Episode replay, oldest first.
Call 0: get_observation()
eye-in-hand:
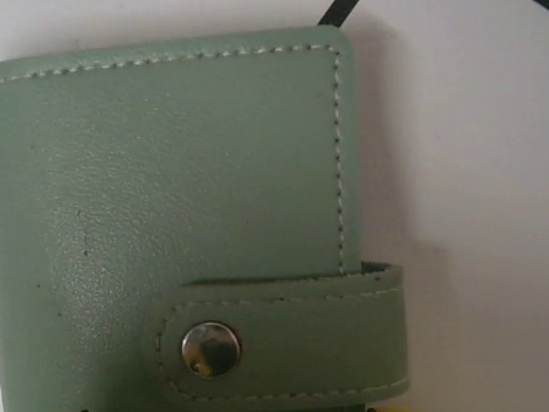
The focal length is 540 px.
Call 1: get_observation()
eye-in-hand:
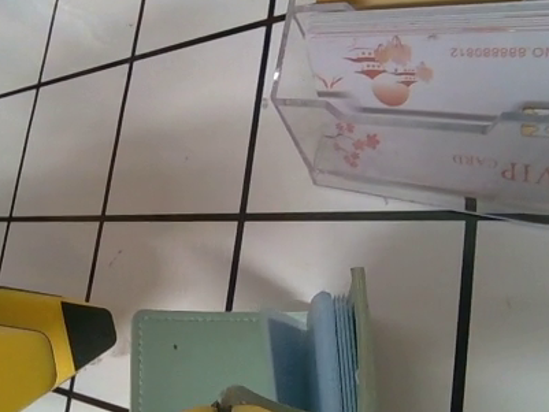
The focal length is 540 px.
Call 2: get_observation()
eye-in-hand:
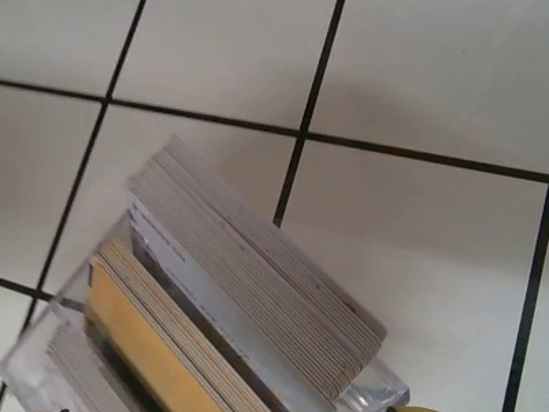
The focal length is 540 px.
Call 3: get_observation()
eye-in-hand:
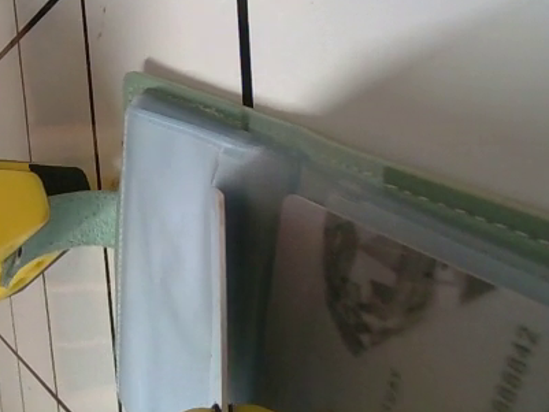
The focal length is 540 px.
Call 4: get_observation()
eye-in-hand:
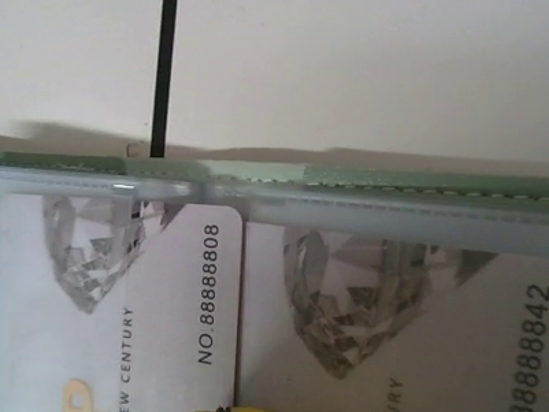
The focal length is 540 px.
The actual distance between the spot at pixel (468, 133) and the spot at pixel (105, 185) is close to 6.3 centimeters.
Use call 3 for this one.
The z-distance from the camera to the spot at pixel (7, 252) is 15.0 centimeters.
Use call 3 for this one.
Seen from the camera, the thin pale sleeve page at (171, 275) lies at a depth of 12.9 centimeters.
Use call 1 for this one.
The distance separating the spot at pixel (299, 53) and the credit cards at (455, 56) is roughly 10.6 centimeters.
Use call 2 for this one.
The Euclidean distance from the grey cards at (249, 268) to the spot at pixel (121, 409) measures 6.7 centimeters.
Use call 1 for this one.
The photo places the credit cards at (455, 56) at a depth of 16.6 centimeters.
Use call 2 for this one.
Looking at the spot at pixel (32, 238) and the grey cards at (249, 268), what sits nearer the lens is the grey cards at (249, 268).
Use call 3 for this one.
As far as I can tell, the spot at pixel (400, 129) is 9.4 centimeters from the camera.
